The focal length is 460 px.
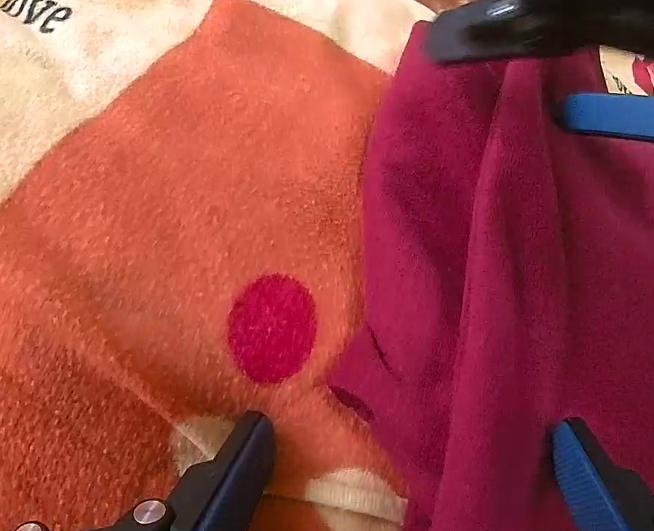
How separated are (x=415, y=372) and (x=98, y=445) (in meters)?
0.083

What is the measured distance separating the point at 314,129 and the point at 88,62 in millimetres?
95

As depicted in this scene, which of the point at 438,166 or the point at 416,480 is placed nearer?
the point at 416,480

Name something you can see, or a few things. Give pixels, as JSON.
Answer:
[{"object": "dark red garment", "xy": [567, 302]}]

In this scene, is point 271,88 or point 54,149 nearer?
point 54,149

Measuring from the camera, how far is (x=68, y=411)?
0.300 ft

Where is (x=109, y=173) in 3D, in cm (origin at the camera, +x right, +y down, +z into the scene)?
(-6.8, -2.9, 12.9)

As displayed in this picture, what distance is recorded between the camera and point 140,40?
162 mm

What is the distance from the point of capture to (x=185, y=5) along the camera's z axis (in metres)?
0.179

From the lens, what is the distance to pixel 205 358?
0.374 ft

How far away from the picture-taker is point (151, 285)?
116mm

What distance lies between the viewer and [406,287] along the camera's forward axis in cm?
13.0

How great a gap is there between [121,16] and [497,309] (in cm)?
18.9

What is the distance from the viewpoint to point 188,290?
12.1 cm

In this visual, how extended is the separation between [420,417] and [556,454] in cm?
3.7

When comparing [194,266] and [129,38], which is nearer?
[194,266]

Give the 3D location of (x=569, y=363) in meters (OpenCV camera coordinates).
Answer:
(0.069, 0.028, 0.117)

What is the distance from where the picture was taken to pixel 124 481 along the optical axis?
9.1 centimetres
